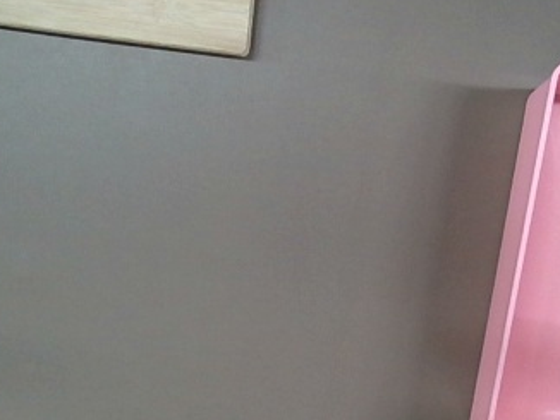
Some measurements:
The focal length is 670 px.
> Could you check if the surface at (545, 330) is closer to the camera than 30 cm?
nope
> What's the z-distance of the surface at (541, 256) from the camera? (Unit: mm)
544
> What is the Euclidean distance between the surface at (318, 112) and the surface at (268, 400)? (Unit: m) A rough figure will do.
0.25
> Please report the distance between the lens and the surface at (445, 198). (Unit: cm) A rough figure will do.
55
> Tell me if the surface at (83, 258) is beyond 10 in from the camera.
yep
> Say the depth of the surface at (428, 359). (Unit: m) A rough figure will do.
0.56
